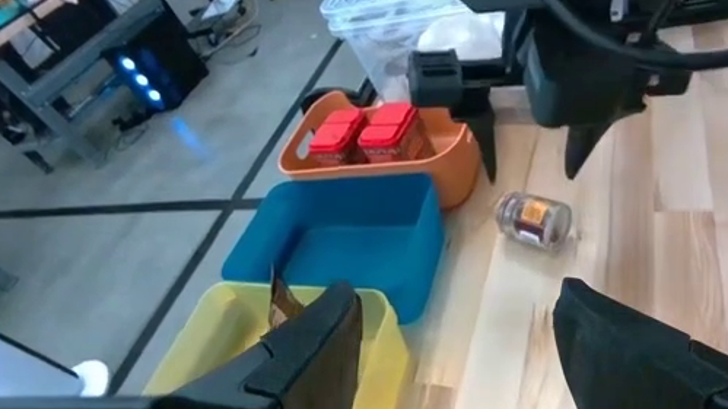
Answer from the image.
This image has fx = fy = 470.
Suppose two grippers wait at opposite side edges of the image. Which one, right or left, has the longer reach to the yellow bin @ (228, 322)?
Right.
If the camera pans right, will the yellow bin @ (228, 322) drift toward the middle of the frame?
No.
